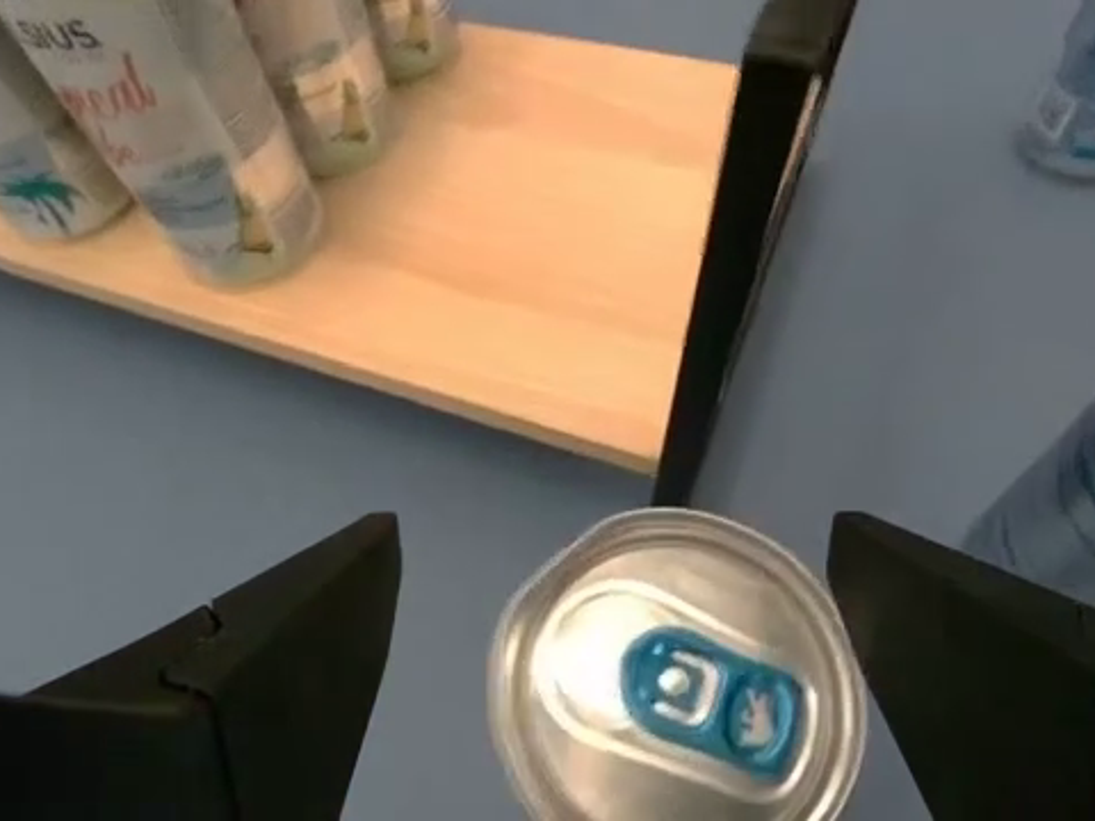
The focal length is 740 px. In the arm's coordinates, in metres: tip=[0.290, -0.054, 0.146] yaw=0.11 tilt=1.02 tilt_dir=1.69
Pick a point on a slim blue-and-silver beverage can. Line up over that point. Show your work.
Slim blue-and-silver beverage can: pixel (676, 669)
Where the gripper would land: (609, 606)
Gap right in the picture ~ 0.011 m
Gap up in the picture ~ -0.010 m
Picture right, in the arm's axes = (cos(yaw), sin(yaw)) = (cos(0.11), sin(0.11)) = (0.994, 0.110)
Picture up, in the arm's axes = (-sin(yaw), cos(yaw)) = (-0.110, 0.994)
Move = gap right * picture right + gap up * picture up = 0.011 * (0.994, 0.110) + (-0.010) * (-0.110, 0.994) = (0.012, -0.009) m
Goal = tip + move = (0.290, -0.054) + (0.012, -0.009) = (0.302, -0.063) m
Distance to move = sqrt(0.012**2 + (-0.009)**2) = 0.015 m
Lined up before the move (within 0.02 m)? 0.015 < 0.02, so yes
